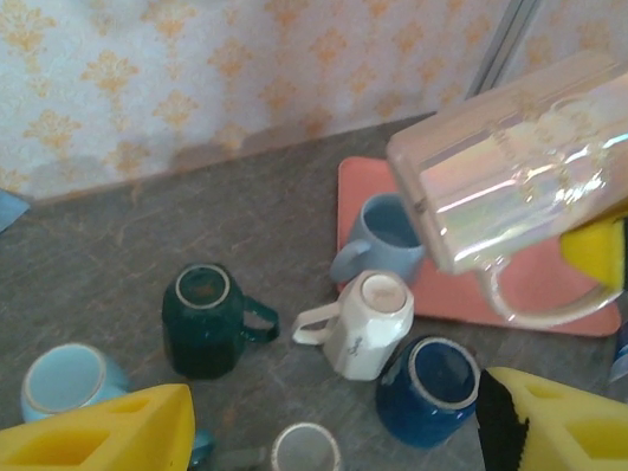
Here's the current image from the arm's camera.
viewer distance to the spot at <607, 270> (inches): 9
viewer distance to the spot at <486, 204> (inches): 8
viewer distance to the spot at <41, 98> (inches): 20
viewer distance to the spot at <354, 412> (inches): 19
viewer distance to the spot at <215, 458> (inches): 17
